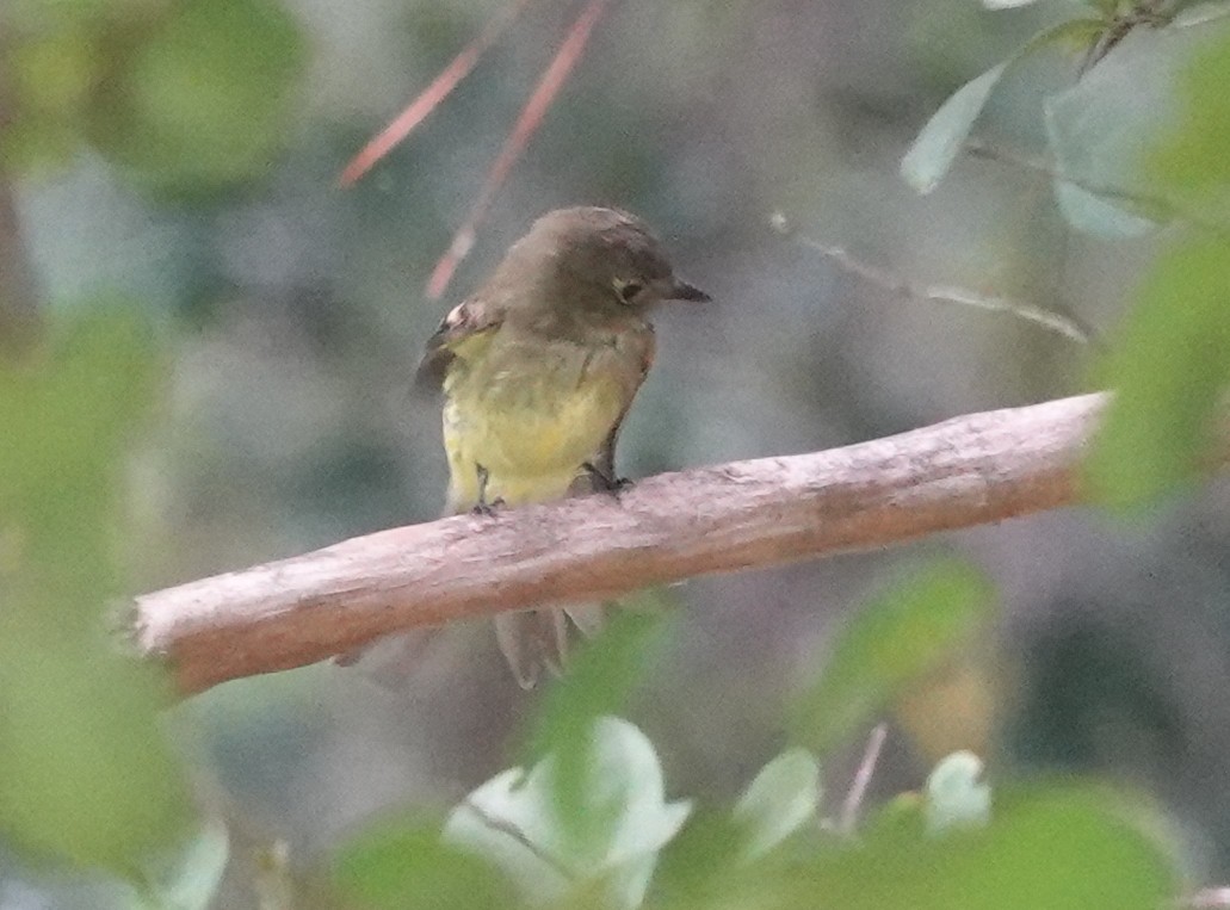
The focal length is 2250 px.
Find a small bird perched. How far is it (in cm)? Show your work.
Location: (548, 384)
Opposite edges: (518, 679), (585, 206)
Size in pixels = √((585 - 518)² + (679 - 206)²) = 478 px
True size ≈ 12.2 cm
Depth = focal length × true size / size in pixels = 2250 × 12.2 / 478 = 57.4 cm
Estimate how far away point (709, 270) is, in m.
0.616
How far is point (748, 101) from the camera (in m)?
0.596
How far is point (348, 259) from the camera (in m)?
0.579
